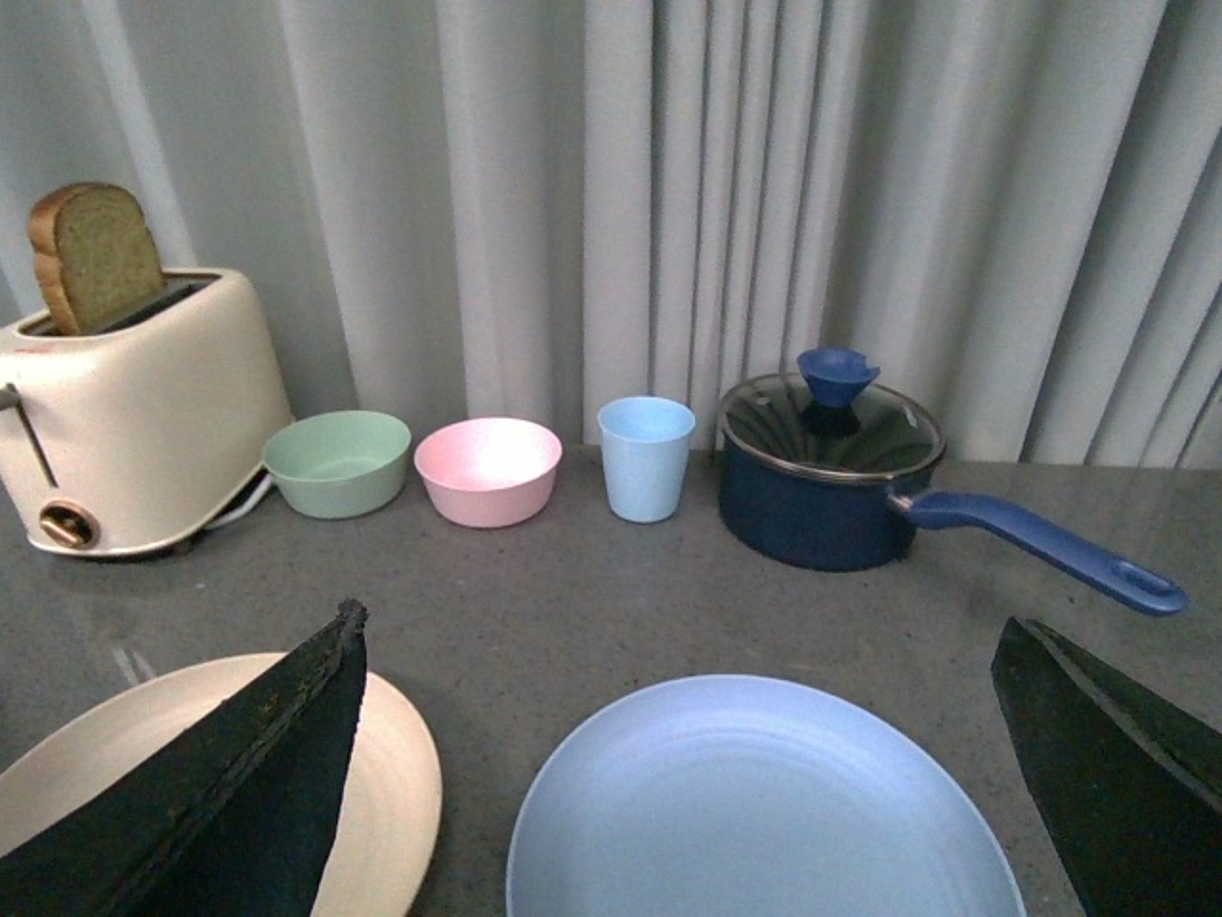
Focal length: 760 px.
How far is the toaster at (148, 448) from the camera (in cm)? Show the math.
True span ≈ 15.5 cm
Edges: (110, 330), (180, 542)
Span in the image = sqrt((180 - 110)^2 + (542 - 330)^2) = 223 px
Distance = focal length * true span / span in the image = 760 * 15.5 / 223 = 52.8 cm
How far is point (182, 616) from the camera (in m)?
0.507
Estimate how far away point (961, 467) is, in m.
0.707
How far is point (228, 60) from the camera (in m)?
0.581
